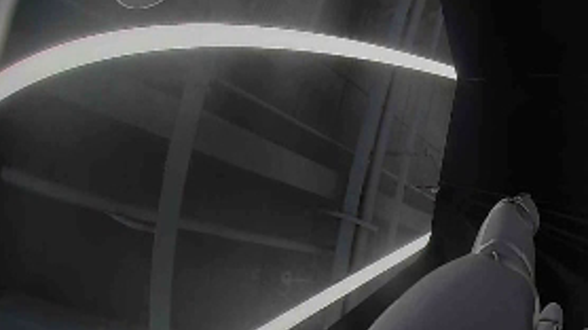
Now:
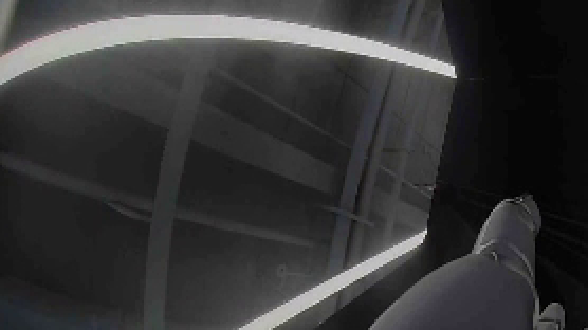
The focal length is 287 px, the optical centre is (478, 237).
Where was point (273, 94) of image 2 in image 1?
[274, 101]
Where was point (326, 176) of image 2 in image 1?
[329, 182]
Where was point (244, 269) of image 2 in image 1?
[248, 277]
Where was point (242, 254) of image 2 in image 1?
[246, 262]
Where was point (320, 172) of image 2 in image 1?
[323, 178]
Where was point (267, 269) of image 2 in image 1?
[271, 276]
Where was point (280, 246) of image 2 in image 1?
[284, 253]
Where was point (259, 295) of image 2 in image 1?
[263, 302]
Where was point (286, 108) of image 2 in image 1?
[287, 115]
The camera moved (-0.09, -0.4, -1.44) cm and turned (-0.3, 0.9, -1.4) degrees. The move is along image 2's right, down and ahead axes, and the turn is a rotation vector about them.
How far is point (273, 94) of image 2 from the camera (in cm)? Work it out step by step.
Match in image 1: (274, 101)
Lens distortion: too large to triangulate
Estimated depth ≈ 170.5 cm
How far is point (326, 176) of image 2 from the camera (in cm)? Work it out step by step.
Match in image 1: (329, 182)
Lens distortion: too large to triangulate
Estimated depth ≈ 220.2 cm
